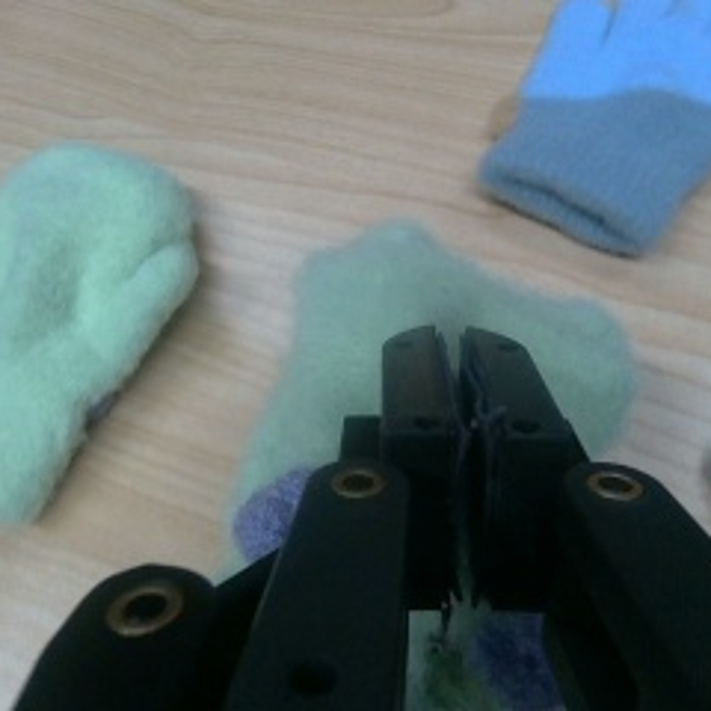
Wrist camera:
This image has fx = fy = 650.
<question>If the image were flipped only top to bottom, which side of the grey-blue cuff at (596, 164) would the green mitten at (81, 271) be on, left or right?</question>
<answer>left</answer>
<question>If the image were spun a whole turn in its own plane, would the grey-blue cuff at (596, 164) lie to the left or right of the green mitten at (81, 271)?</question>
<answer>right</answer>
